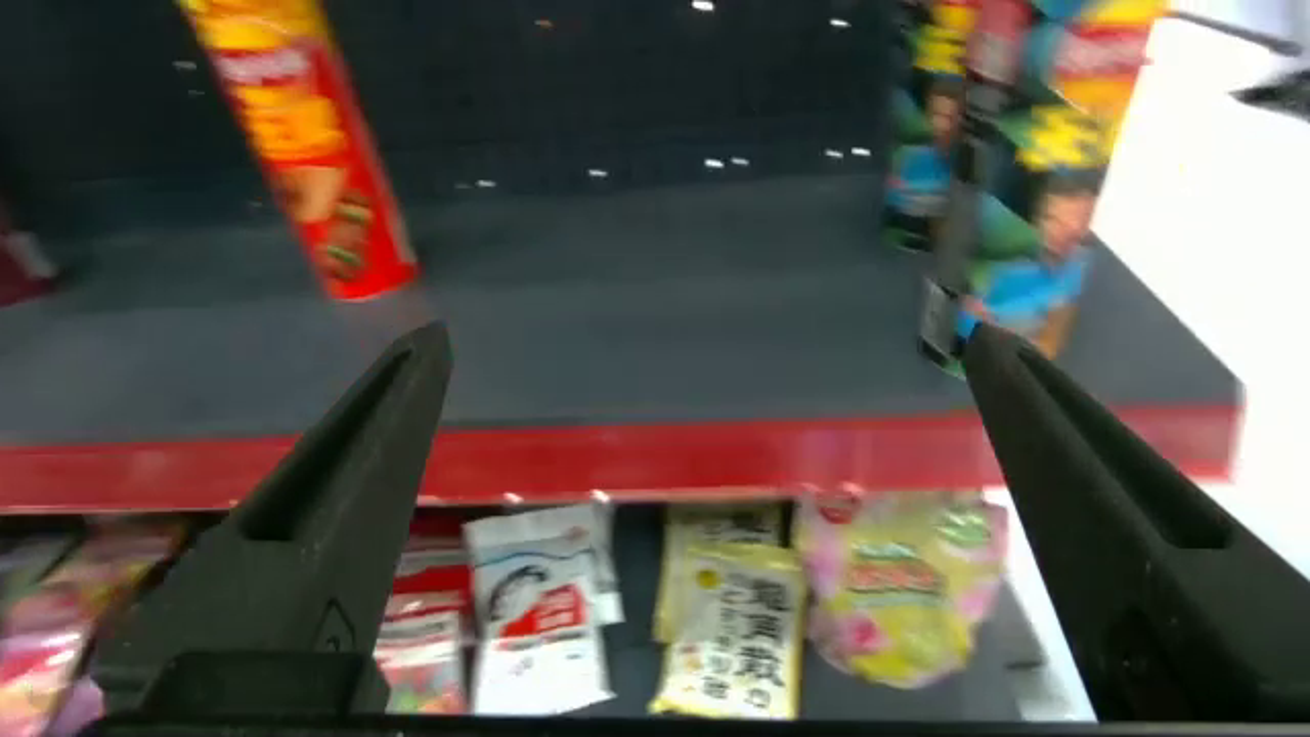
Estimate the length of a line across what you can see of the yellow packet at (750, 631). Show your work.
True span ≈ 11.8 cm
Endpoints: (678, 628), (801, 634)
Span in pixels = √((801 - 678)² + (634 - 628)²) = 123 px
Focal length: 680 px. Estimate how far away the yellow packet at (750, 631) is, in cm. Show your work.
Depth = focal length · true span / span in pixels = 680 · 11.8 / 123 = 65.2 cm
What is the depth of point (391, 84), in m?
0.534
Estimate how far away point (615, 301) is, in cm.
42.5
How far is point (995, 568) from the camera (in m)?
0.544
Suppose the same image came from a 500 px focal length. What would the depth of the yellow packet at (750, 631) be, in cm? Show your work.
Depth = focal length · true span / span in pixels = 500 · 11.8 / 123 = 48.0 cm
